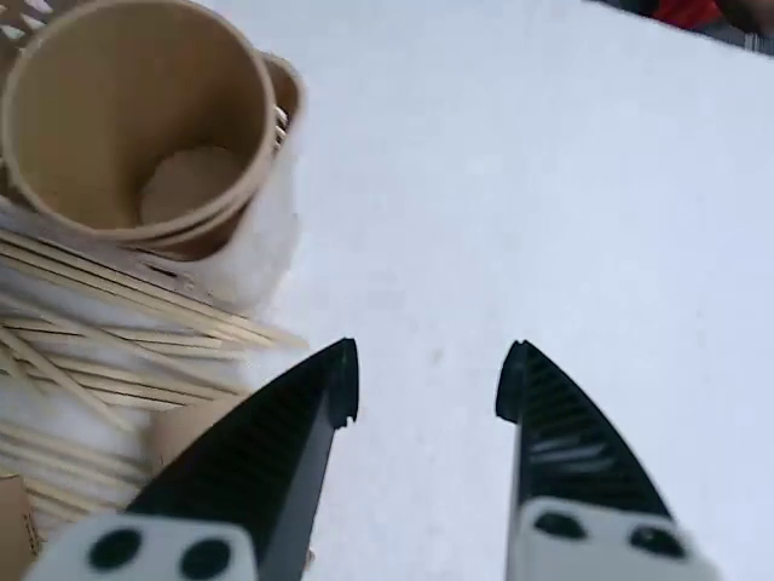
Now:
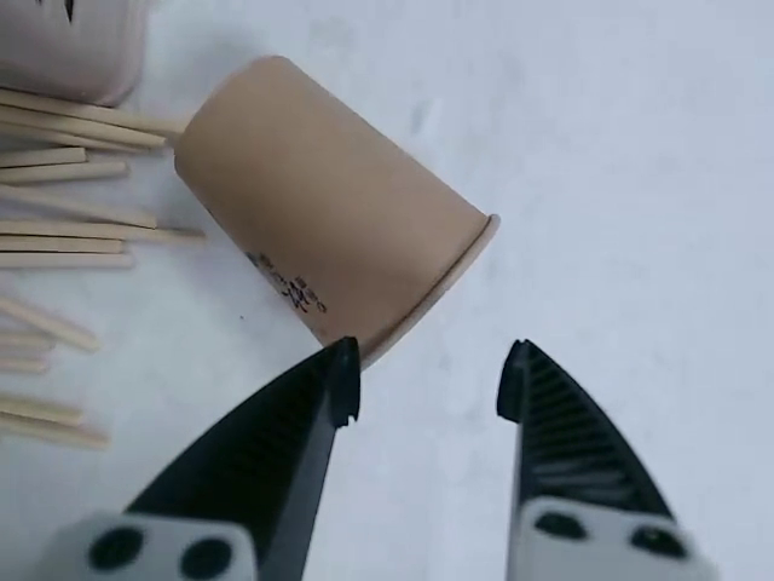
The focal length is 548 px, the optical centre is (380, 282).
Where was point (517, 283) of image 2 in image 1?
[483, 480]
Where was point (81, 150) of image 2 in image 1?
[219, 341]
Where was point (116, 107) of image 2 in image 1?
[249, 318]
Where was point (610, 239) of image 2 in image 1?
hidden
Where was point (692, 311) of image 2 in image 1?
hidden
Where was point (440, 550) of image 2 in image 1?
out of view
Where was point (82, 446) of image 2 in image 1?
hidden
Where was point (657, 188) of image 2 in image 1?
hidden
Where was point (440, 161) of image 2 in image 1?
[443, 387]
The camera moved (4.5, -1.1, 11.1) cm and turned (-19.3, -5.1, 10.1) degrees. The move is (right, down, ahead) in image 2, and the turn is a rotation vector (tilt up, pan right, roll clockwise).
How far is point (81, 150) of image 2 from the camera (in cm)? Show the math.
In image 1: (219, 341)
Lens distortion: small
With the camera's turn undone = (219, 341) rotated by (19.3, 5.1, -10.1) degrees = (266, 179)
Parallax in x = 266 - 81 = 185 px
Pixels from centre = 266 - 380 = -114 px
Depth = (focal length * move right - pixels from centre * move ahead) / parallax = (548 * 4.5 - (-114) * 11.1) / 185 = (2466 - (-1265.4)) / 185 = 3731.4 / 185 = 20.2 cm
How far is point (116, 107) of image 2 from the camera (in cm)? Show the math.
In image 1: (249, 318)
Lens distortion: small
With the camera's turn undone = (249, 318) rotated by (19.3, 5.1, -10.1) degrees = (289, 150)
Parallax in x = 289 - 116 = 173 px
Pixels from centre = 289 - 380 = -91 px
Depth = (focal length * move right - pixels from centre * move ahead) / parallax = (548 * 4.5 - (-91) * 11.1) / 173 = (2466 - (-1010.1)) / 173 = 3476.1 / 173 = 20.1 cm
